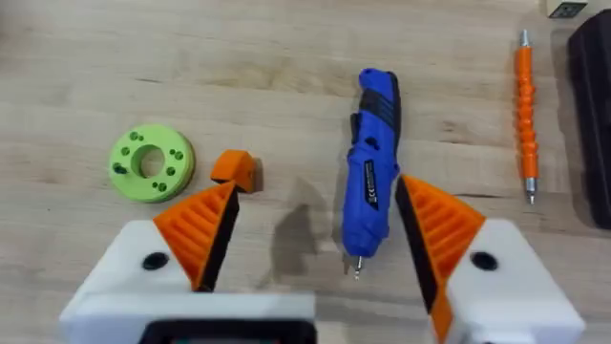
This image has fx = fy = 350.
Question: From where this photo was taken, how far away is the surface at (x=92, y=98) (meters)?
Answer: about 0.425 m

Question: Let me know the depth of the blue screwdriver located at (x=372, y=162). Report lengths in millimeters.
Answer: about 356 mm

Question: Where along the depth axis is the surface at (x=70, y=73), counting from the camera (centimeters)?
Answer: about 43.3 cm

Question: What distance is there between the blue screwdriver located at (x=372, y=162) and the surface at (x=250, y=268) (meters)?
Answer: about 0.173 m

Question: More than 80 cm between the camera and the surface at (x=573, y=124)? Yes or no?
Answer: no

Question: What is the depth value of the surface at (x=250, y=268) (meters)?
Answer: about 0.379 m

